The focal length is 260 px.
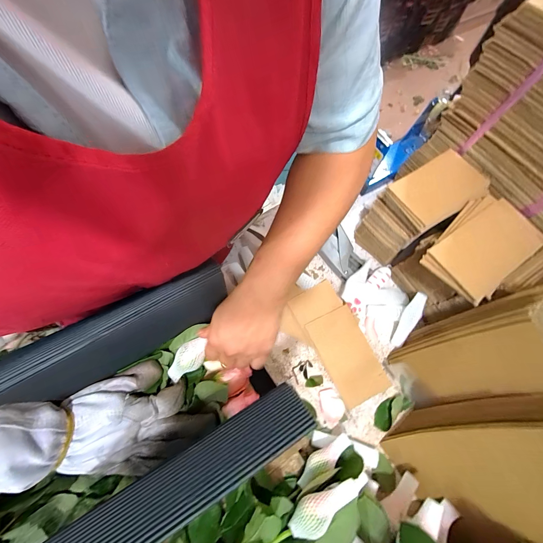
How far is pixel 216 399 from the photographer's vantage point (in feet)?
1.095

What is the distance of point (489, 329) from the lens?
299 millimetres

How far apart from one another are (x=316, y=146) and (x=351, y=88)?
0.057 m

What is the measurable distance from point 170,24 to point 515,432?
40.4 cm

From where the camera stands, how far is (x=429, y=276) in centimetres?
39.9

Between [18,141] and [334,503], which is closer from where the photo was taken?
[18,141]

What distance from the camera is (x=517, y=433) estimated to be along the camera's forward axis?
246mm

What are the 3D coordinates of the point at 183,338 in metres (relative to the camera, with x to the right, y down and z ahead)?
(-0.117, 0.089, 0.349)

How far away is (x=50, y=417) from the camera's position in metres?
0.265

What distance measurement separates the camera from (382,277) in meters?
0.455

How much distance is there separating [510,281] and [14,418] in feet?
1.819

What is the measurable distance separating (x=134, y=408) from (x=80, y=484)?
4.07 inches

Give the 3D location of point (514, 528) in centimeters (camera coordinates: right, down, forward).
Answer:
(25.2, 26.8, 27.3)

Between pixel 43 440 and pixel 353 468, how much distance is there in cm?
33.8

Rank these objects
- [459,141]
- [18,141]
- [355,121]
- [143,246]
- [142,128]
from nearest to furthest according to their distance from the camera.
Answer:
[18,141] < [142,128] < [143,246] < [355,121] < [459,141]

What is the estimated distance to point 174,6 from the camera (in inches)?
4.62

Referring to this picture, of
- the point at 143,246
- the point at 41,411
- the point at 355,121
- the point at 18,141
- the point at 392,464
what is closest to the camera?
the point at 18,141

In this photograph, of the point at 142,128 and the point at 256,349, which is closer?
the point at 142,128

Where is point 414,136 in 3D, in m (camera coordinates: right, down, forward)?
(0.316, -0.296, 0.577)

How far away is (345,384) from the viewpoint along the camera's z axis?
396 mm

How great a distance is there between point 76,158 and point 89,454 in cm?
31.9

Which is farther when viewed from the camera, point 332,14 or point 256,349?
point 256,349

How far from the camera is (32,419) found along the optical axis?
0.254 meters
